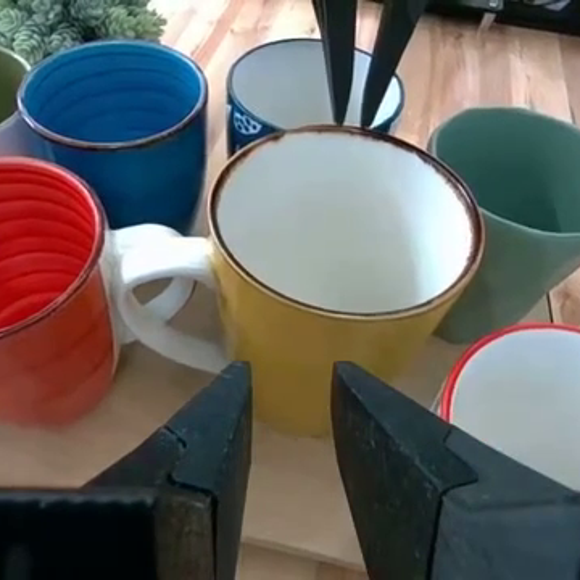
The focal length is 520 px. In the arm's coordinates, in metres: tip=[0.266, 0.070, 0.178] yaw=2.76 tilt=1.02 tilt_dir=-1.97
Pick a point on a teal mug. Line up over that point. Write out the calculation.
Teal mug: pixel (548, 182)
Where the gripper would land: (267, 550)
Gap right in the picture ≈ 0.143 m
Gap up in the picture ≈ 0.154 m
Picture right, in the arm's axes = (cos(yaw), sin(yaw)) = (cos(2.76), sin(2.76)) = (-0.928, 0.372)
Picture up, in the arm's axes = (-sin(yaw), cos(yaw)) = (-0.372, -0.928)
Move = gap right × picture right + gap up × picture up = 0.143 × (-0.928, 0.372) + 0.154 × (-0.372, -0.928) = (-0.190, -0.090) m
Target = tip + move = (0.266, 0.070) + (-0.190, -0.090) = (0.076, -0.020) m
Length of the move = √((-0.190)² + (-0.090)²) = 0.210 m
Lined up to begin with (within 0.02 m)? 0.210 ≥ 0.02, so no
